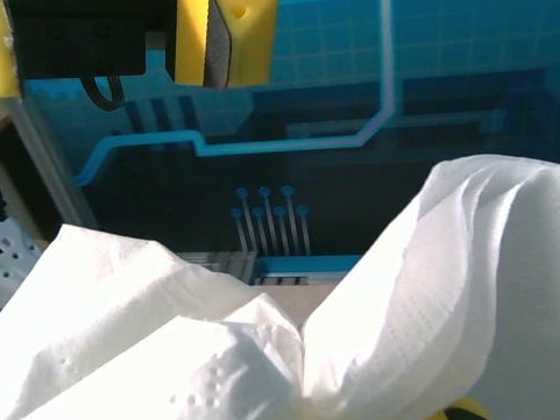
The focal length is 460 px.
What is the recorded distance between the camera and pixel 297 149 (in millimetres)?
670

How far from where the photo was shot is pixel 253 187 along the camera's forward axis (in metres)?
0.722

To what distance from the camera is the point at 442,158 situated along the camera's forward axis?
0.645 meters

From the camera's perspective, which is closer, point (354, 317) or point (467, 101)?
point (354, 317)

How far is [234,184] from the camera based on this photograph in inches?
28.51

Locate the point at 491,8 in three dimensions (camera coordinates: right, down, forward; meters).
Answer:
(0.249, -0.237, 0.518)

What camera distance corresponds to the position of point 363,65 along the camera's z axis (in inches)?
22.90

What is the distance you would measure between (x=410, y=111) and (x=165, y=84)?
1.120 ft

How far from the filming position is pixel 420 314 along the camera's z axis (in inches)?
2.62

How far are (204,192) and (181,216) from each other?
0.072m

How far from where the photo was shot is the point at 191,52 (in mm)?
152

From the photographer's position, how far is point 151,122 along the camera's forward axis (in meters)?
0.678

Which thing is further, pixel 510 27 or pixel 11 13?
pixel 510 27

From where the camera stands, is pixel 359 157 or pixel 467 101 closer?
pixel 467 101

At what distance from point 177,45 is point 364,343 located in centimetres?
13.8

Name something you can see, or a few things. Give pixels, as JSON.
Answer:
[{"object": "napkin", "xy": [264, 372]}]

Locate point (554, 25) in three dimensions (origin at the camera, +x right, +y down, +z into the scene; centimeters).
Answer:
(32.5, -21.9, 51.9)

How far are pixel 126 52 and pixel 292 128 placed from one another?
47.9cm
